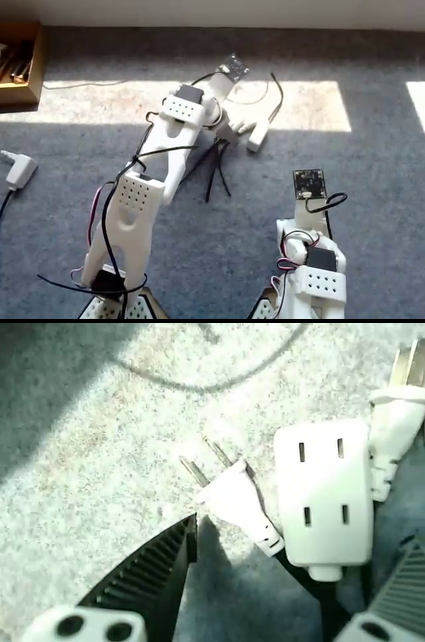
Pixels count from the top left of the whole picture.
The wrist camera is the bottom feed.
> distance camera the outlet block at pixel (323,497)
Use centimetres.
About 9.8 centimetres
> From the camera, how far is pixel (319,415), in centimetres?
About 11.5 centimetres
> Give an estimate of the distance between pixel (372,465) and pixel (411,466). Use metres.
About 0.019 metres
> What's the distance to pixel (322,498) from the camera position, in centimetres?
About 9.8 centimetres
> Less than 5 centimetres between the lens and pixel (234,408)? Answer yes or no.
No
